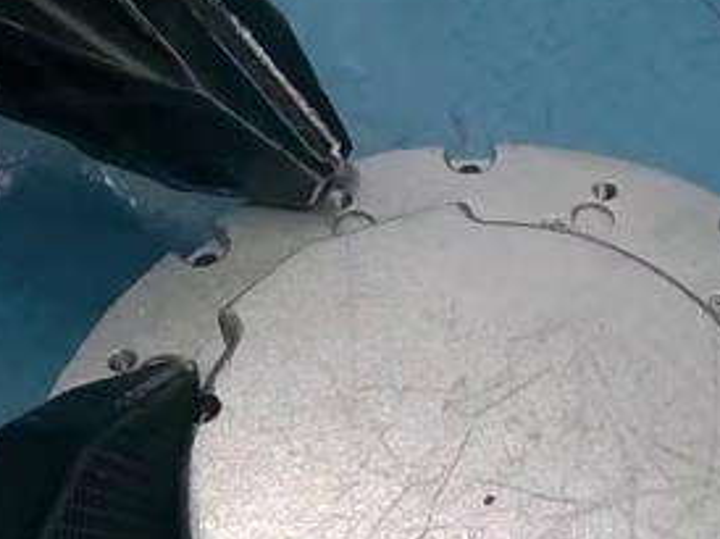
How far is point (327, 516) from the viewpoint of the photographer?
0.091 metres

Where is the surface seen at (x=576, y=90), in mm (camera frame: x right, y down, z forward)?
(39, -32, 184)

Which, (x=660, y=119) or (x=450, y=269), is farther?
(x=660, y=119)

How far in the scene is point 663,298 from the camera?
102mm

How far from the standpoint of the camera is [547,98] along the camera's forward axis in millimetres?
184

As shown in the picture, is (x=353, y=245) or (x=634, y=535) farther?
(x=353, y=245)

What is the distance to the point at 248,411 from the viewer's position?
0.322 ft

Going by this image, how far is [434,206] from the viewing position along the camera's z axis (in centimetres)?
11.6

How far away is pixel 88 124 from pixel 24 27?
0.014 metres

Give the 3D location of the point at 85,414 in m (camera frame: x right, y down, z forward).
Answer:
(-0.022, 0.012, 0.086)

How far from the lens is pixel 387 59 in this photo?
0.191 meters

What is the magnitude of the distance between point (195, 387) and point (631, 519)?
42mm

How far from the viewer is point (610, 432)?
0.305 feet

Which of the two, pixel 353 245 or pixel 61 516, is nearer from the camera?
pixel 61 516

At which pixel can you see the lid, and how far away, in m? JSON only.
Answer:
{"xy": [497, 511], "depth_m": 0.089}

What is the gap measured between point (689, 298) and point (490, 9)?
0.109 metres

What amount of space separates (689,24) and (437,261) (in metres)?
0.111

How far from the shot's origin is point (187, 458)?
0.313ft
